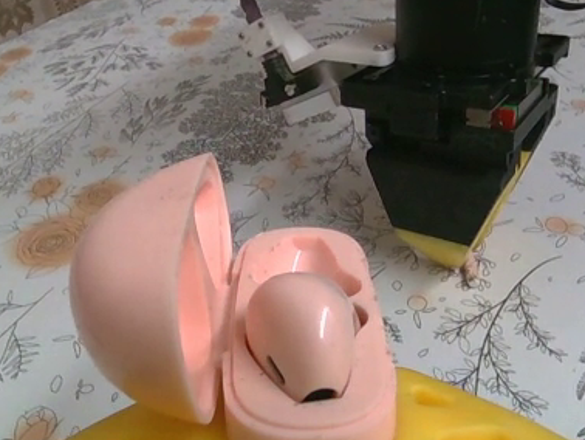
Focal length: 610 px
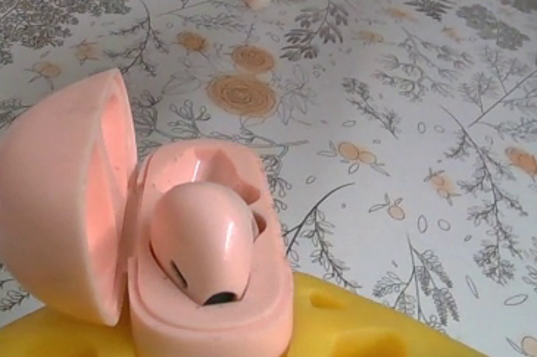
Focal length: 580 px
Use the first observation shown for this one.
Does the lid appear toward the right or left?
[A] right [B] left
B
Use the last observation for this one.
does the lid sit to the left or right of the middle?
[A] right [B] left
B
